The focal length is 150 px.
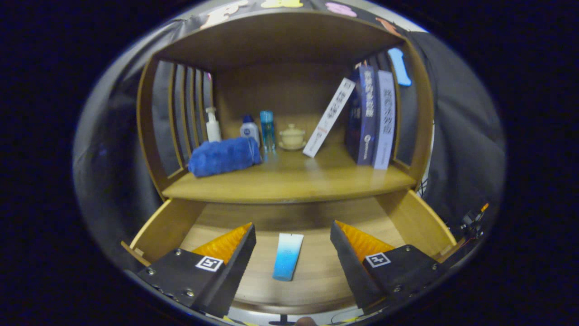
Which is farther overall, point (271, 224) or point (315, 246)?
point (271, 224)

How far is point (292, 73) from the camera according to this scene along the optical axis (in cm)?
43.1

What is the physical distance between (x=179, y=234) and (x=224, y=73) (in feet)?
2.030

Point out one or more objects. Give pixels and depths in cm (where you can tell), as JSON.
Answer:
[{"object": "plain wooden back panel", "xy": [280, 91], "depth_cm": 46.3}, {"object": "wooden cabinet", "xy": [149, 136]}, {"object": "pulled-out drawer", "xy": [163, 226]}, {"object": "countertop", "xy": [289, 184], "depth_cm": 26.4}, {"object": "blue towel", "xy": [223, 155], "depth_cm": 30.1}, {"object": "blue tube", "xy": [287, 256]}]

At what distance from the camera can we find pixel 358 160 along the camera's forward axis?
327 mm

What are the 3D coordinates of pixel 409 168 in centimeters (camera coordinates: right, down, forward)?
(25.3, -0.2, 24.9)

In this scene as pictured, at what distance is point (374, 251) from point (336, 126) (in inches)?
20.36

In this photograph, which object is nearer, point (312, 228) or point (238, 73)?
point (312, 228)

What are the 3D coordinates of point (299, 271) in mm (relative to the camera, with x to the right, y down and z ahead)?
(10, 194, 188)

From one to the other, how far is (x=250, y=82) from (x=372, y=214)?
0.613 m

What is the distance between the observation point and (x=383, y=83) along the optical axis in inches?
8.47

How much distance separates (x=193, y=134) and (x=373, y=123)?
47.6cm

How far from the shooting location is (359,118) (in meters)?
0.300

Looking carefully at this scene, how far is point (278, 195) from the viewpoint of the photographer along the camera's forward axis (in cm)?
23.0

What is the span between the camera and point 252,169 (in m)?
0.335

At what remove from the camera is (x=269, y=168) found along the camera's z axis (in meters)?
0.334

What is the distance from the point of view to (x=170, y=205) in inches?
8.81
